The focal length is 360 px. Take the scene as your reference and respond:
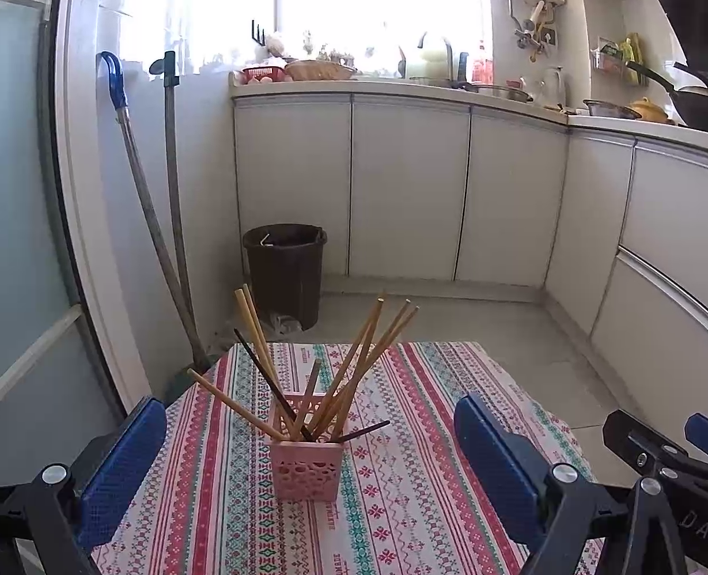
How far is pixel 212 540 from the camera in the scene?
0.896 feet

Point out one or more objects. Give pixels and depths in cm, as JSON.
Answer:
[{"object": "bench", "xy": [427, 529], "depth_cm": 30.8}, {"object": "holder", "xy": [306, 464], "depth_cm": 30.4}]

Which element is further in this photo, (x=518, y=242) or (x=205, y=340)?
(x=518, y=242)

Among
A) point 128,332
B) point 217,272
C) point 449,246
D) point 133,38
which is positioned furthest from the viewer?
point 449,246

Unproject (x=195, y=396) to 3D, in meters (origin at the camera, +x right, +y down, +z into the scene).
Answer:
(-0.236, 0.164, 0.478)

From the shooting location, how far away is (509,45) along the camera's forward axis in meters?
1.374

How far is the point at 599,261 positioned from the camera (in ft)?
3.116

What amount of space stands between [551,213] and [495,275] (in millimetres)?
335

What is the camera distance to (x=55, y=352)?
0.893 feet

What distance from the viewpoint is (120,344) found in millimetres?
402

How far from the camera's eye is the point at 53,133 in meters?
0.242

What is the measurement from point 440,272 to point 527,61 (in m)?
1.253

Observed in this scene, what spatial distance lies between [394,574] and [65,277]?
47.4 centimetres

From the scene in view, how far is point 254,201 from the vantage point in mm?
1208

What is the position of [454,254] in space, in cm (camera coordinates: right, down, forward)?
(37.6, -12.4, 128.5)

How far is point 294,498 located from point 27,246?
39.2cm

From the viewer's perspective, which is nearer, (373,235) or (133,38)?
(133,38)

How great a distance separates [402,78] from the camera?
1487 mm
